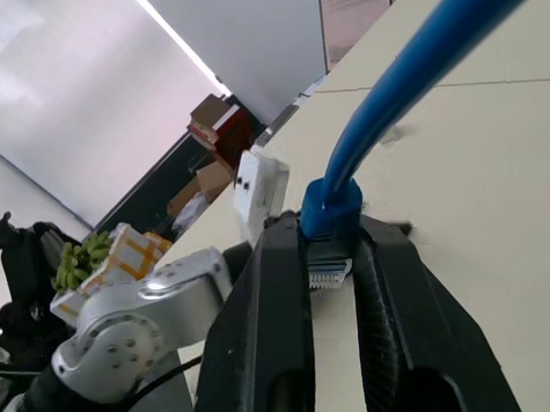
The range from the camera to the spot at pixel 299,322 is 6.4cm.
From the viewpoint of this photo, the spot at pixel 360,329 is 7.9cm away.
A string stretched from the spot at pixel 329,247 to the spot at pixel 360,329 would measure 1.8cm.
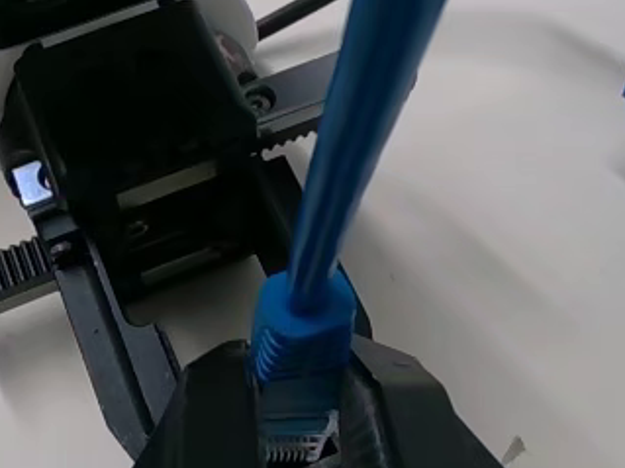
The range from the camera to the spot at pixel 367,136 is 5.8cm.
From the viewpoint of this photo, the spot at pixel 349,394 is 8.5cm away.
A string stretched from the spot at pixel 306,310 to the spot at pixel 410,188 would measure 11.7cm.
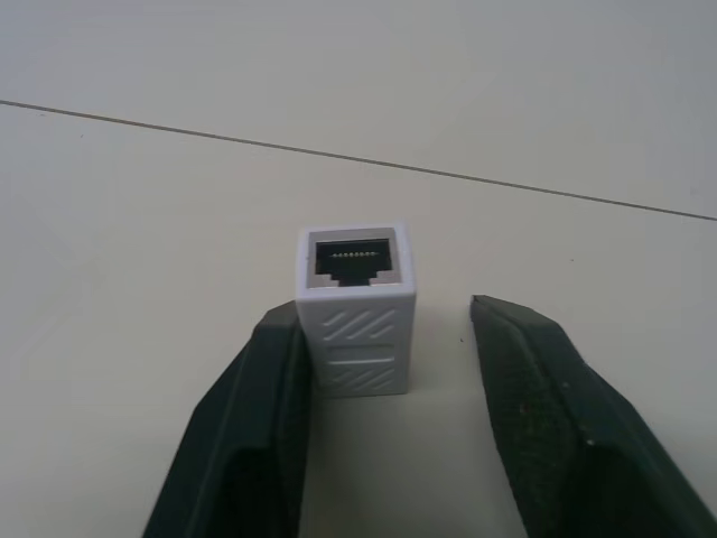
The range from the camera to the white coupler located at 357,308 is 7.7cm.
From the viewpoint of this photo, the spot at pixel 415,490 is 8.1cm away.
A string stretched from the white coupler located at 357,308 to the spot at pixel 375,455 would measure 3.0cm.
